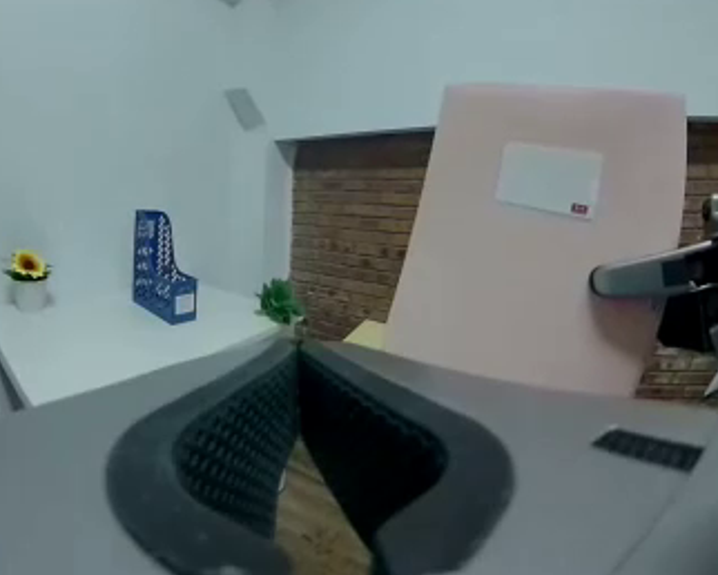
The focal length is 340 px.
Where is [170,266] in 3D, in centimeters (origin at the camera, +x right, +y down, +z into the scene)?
(-58.3, -4.0, 96.1)

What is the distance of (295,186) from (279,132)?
0.961 ft

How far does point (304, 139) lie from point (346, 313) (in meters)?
0.822

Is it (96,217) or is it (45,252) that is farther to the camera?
(96,217)

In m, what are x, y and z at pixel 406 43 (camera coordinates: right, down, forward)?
(0.238, -0.957, 1.131)

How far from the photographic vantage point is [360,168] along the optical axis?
4.745ft

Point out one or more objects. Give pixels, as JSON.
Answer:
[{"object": "file holder", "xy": [163, 273]}, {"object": "folder", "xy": [534, 239]}]

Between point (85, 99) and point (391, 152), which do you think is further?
point (391, 152)

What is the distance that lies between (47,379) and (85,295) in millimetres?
549

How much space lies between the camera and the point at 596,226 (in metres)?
0.265

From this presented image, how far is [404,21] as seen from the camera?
43.51 inches

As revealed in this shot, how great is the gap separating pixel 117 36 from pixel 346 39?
0.955m

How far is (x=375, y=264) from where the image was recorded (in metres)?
1.504

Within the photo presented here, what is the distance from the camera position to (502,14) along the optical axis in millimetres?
1001

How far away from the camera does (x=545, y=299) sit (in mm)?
282

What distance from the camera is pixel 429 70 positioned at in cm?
113.8

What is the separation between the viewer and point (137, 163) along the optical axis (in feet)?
3.156
